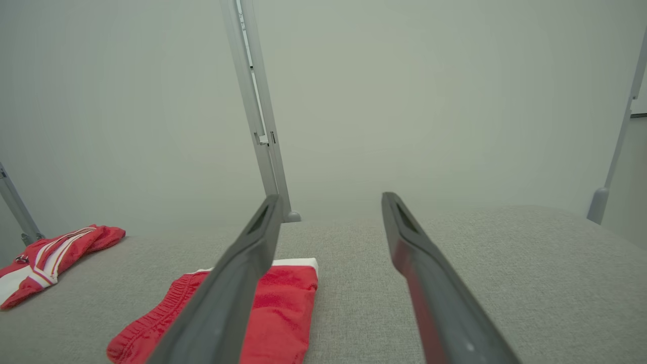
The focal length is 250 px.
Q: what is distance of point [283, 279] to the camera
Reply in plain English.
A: Measured from the camera, point [283, 279] is 27.0 cm away.
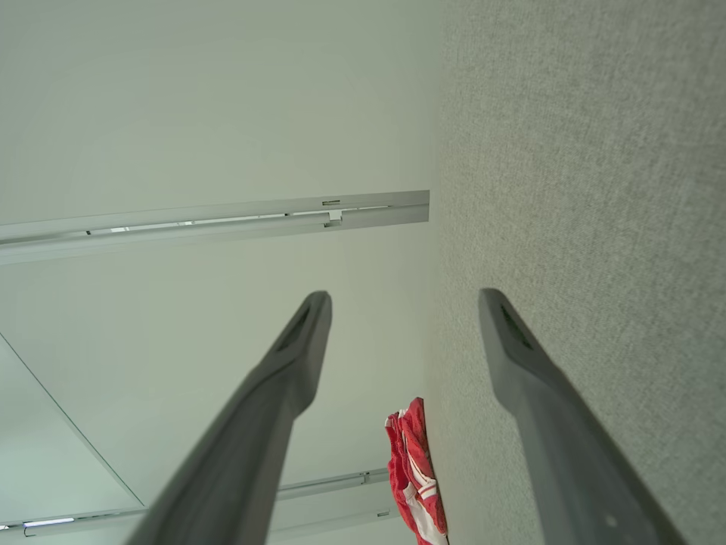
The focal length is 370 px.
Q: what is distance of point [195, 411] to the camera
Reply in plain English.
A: Measured from the camera, point [195, 411] is 107.2 cm away.
